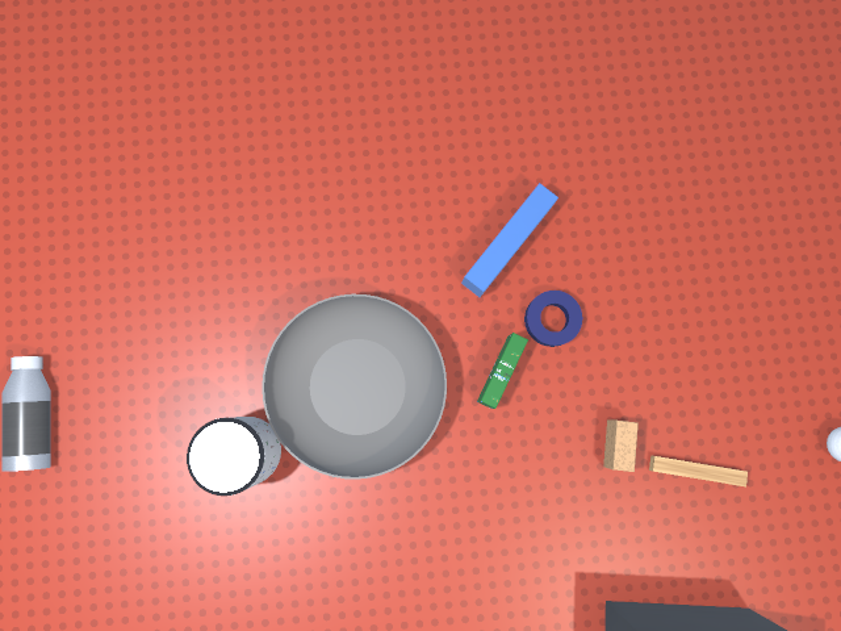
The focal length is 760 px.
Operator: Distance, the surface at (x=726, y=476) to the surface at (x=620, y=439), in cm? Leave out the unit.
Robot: 13.1
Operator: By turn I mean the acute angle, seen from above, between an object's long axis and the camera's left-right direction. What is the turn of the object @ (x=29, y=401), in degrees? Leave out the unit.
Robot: 87
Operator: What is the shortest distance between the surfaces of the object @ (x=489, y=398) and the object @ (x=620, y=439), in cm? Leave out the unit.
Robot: 12.1
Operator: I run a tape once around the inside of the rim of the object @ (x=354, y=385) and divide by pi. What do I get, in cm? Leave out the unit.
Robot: 18.7
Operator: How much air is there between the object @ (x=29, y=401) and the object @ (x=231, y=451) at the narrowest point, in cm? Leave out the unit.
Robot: 16.8
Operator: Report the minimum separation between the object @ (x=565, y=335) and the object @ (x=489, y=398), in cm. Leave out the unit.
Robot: 1.2
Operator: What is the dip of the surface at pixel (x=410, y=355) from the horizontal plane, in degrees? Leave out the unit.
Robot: 34
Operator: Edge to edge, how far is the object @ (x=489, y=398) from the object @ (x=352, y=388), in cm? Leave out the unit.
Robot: 3.8
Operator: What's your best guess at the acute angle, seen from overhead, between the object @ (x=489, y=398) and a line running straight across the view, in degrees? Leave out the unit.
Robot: 64
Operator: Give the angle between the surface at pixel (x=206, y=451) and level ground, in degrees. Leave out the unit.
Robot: 0
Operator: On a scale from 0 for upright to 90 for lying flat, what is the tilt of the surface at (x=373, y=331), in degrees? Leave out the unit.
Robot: 59
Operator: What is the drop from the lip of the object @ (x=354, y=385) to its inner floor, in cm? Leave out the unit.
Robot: 5.2
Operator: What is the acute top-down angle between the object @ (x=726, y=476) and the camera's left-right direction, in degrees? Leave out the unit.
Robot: 9
